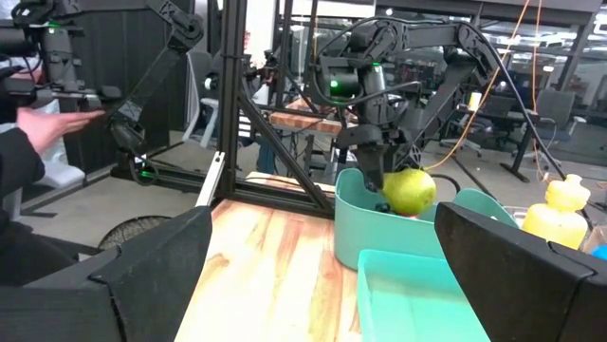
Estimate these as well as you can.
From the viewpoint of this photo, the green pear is forty-nine centimetres away.
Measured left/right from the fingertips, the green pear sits sixteen centimetres right.
